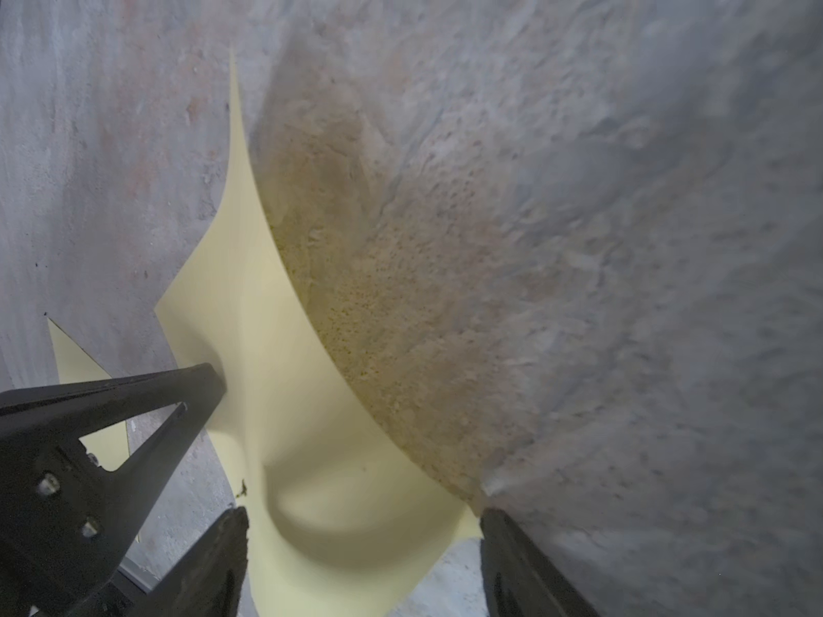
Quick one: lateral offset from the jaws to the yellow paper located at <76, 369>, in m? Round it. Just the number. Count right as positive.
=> -0.25
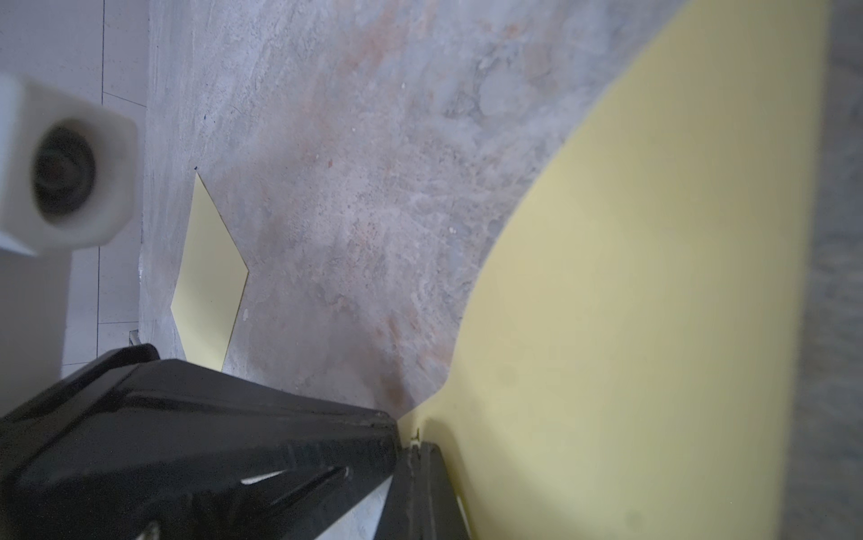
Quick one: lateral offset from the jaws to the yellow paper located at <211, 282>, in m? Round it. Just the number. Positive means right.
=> -0.17
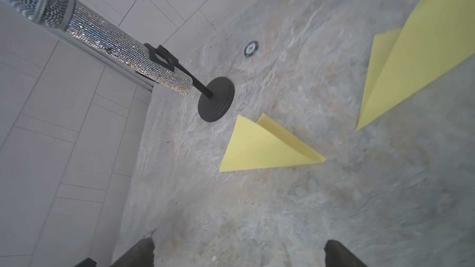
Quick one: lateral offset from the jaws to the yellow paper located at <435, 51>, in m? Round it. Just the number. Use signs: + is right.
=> +0.22
